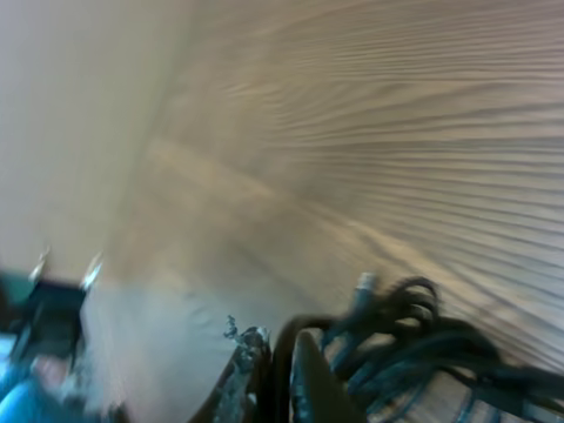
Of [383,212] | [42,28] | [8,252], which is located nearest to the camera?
[383,212]

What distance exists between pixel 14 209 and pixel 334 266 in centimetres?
73.3

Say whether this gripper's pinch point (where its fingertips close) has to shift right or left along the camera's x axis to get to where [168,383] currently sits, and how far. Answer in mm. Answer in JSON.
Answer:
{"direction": "left", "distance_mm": 139}

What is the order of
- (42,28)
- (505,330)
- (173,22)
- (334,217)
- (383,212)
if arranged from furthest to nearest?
1. (173,22)
2. (42,28)
3. (334,217)
4. (383,212)
5. (505,330)

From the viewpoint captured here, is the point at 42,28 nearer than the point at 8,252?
Yes

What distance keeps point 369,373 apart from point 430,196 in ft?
0.401

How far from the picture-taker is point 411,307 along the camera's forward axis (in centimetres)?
23.6

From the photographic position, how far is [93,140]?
31.81 inches

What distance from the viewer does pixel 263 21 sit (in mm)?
573

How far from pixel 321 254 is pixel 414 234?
0.089m

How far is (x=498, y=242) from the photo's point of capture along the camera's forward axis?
0.215 metres

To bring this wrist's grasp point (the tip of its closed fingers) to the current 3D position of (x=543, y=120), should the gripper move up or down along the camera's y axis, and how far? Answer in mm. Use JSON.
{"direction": "up", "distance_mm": 87}

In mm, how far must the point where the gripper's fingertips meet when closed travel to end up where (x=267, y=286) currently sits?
278

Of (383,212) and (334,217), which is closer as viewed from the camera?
(383,212)

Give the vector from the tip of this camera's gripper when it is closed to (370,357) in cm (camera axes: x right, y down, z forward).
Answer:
(5.2, 5.3, 13.2)

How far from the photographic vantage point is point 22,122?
735 mm

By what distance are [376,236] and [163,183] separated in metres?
0.505

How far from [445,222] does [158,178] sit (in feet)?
1.970

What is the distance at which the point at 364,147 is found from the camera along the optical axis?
12.75 inches

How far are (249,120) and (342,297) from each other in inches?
11.72

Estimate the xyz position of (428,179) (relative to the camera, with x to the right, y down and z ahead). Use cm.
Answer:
(10.3, -2.3, 26.5)

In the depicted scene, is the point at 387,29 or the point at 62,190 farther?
the point at 62,190

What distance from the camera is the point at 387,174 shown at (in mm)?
295

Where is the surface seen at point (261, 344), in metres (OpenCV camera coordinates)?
(-0.004, 0.029, 0.082)

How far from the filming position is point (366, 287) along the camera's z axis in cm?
27.9

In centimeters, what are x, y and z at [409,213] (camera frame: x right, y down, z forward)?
(9.1, 0.1, 26.9)

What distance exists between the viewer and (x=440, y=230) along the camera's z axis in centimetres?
24.6
